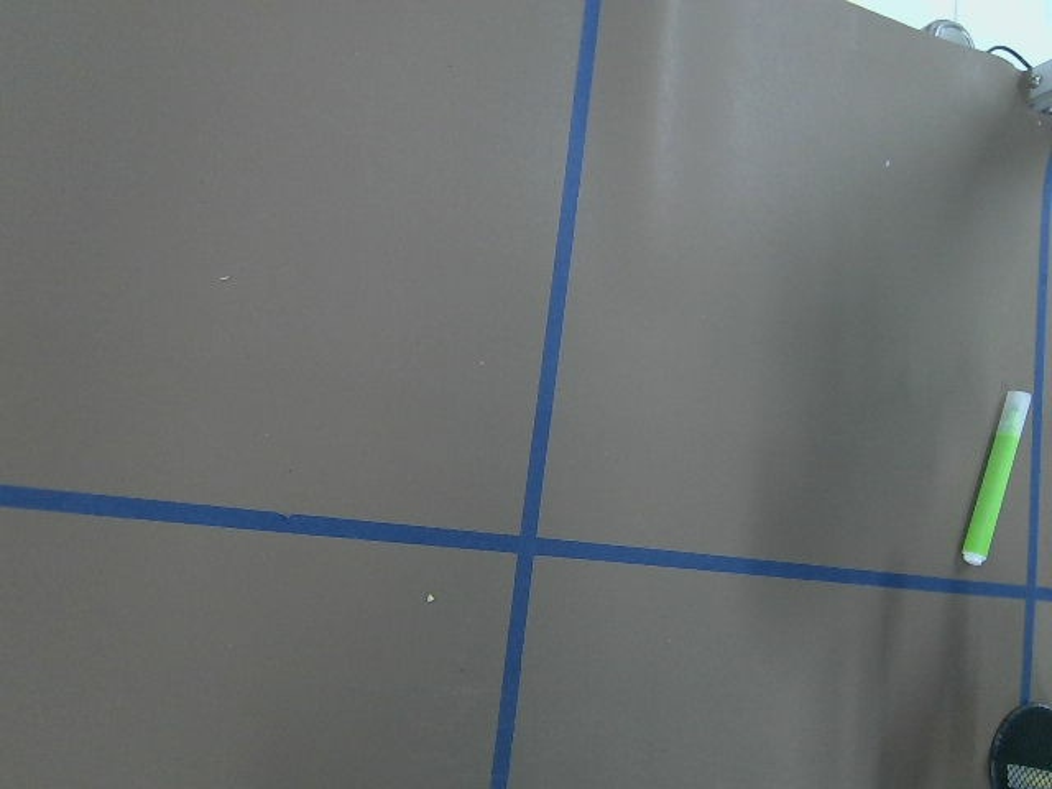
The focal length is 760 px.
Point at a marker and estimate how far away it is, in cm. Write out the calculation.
Position in the image: (1016, 403)
Endpoints: (971, 564), (1019, 392)
Apparent size = sqrt((1019 - 971)**2 + (564 - 392)**2) = 179 px
Actual size ~ 13.4 cm
Depth = focal length * actual size / apparent size = 760 * 13.4 / 179 = 56.9 cm
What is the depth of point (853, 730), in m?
0.504
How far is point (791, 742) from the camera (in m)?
0.488
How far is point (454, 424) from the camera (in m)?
0.427
